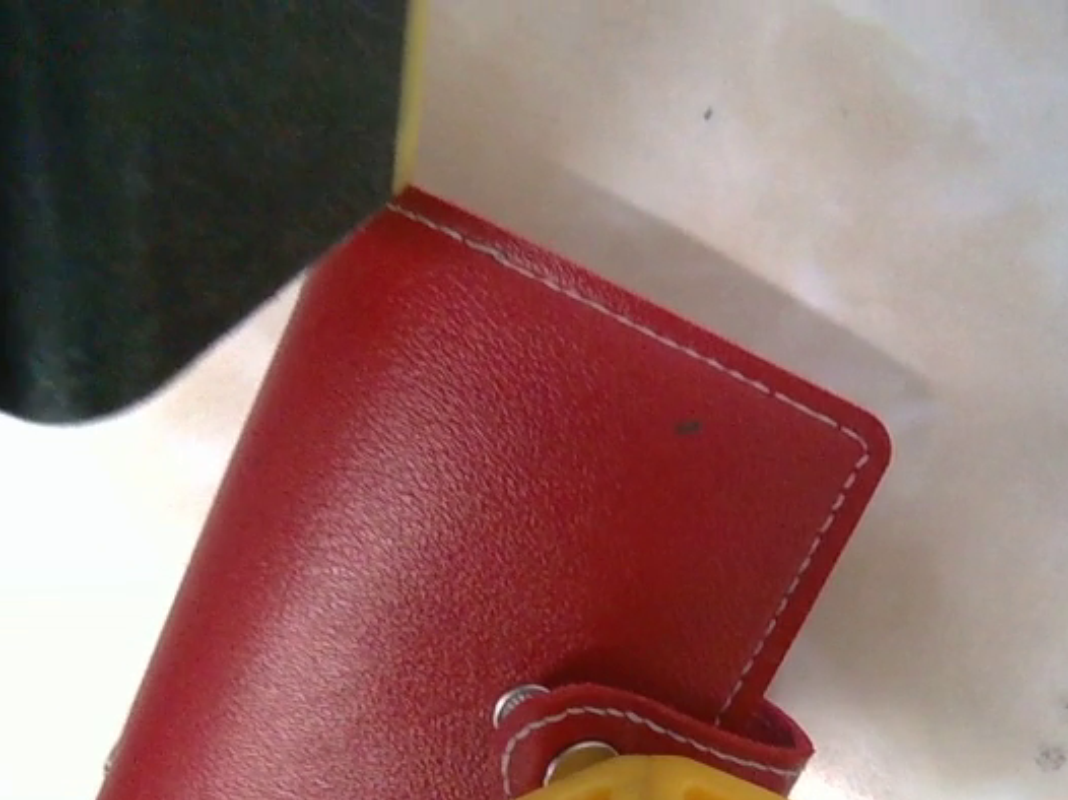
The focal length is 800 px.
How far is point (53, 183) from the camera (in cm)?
4.6
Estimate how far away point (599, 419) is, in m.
0.093
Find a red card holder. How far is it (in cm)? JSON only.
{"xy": [508, 478], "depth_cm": 9.3}
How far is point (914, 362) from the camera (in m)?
0.109
